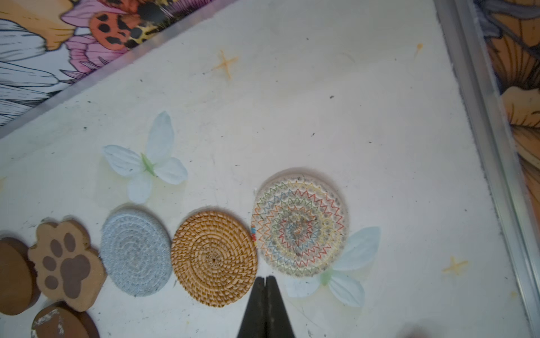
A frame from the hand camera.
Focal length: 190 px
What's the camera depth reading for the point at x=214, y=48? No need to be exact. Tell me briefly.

The camera is separated from the point at x=214, y=48 by 211mm.

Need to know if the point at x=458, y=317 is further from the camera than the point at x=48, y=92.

No.

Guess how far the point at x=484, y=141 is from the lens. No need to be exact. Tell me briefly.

The camera is separated from the point at x=484, y=141 by 177mm.

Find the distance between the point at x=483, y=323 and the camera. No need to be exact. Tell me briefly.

Measured from the camera, the point at x=483, y=323 is 186mm away.

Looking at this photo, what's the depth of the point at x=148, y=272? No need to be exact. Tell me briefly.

From the lens, the point at x=148, y=272 is about 242mm away.

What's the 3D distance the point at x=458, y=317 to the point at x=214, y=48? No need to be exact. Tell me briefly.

Taking depth into account, the point at x=458, y=317 and the point at x=214, y=48 are 368mm apart.

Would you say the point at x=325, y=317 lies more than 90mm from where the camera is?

Yes.

